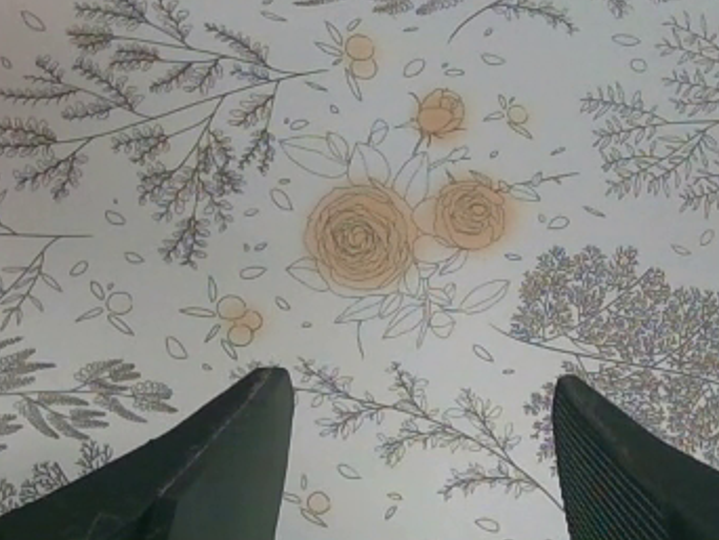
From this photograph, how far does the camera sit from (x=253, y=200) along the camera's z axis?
293 mm

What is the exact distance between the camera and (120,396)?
277 mm

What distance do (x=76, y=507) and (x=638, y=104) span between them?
281 millimetres

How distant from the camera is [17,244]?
28.3cm

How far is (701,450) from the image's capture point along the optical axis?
0.29m

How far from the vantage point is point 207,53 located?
302 millimetres

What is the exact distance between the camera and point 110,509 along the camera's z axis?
0.280 ft

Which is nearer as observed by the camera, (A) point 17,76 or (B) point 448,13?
(A) point 17,76

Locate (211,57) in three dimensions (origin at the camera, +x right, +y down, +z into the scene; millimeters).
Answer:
(-52, -76, 302)

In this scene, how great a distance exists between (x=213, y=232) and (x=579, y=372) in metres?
0.14

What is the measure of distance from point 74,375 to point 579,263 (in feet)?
0.59

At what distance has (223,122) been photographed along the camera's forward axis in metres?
0.30

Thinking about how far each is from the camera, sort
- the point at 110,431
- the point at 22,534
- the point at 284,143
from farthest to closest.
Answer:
the point at 284,143
the point at 110,431
the point at 22,534

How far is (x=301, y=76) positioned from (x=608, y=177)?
0.12 metres

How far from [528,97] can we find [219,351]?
0.485ft

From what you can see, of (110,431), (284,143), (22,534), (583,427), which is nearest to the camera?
(22,534)

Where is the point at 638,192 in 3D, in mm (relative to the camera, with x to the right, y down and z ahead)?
(106, -30, 308)

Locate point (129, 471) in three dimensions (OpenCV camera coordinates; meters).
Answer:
(-0.027, 0.024, 0.098)

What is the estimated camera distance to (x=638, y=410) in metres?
0.29

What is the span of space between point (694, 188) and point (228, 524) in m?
0.26

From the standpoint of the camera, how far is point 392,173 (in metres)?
0.30

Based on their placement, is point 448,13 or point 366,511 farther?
point 448,13
